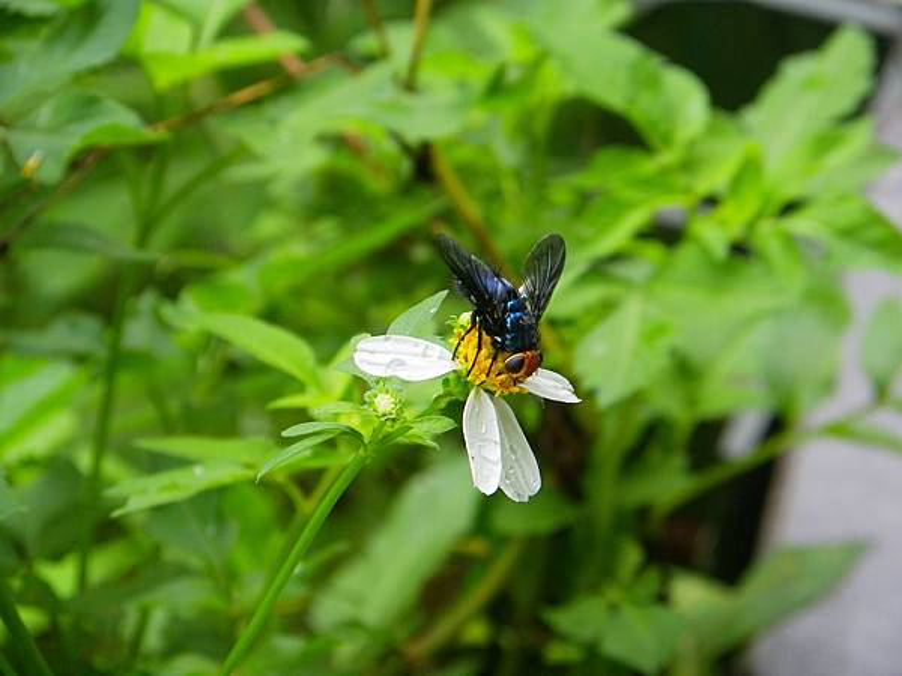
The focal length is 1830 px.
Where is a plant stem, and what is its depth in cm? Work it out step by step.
Pixel: (111, 364)
Edge pixels: (78, 589), (163, 153)
Size in pixels = √((163 - 78)² + (589 - 153)²) = 444 px
Real size ≈ 5.1 cm
Distance from the camera = focal length · real size / size in pixels = 1830 · 5.1 / 444 = 21.0 cm
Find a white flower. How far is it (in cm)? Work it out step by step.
Pixel: (480, 409)
Edge pixels: (375, 337), (540, 478)
Size in pixels = √((540 - 375)² + (478 - 337)²) = 217 px
Real size ≈ 1.8 cm
Distance from the camera = focal length · real size / size in pixels = 1830 · 1.8 / 217 = 15.2 cm
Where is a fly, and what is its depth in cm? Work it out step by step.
Pixel: (507, 301)
Edge pixels: (453, 239), (519, 379)
Size in pixels = √((519 - 453)² + (379 - 239)²) = 155 px
Real size ≈ 1.3 cm
Distance from the camera = focal length · real size / size in pixels = 1830 · 1.3 / 155 = 15.3 cm
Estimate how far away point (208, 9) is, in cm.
20.8
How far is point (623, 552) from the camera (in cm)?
25.4
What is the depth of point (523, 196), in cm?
26.2
